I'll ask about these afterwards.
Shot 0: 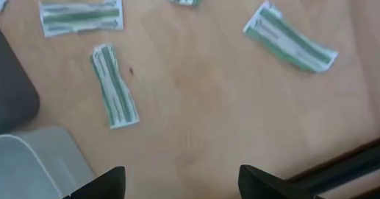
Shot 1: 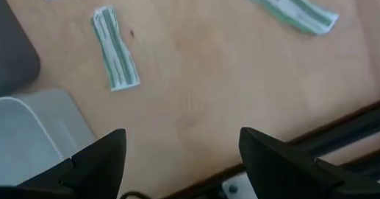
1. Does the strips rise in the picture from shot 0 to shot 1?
Yes.
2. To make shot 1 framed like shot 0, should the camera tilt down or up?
Up.
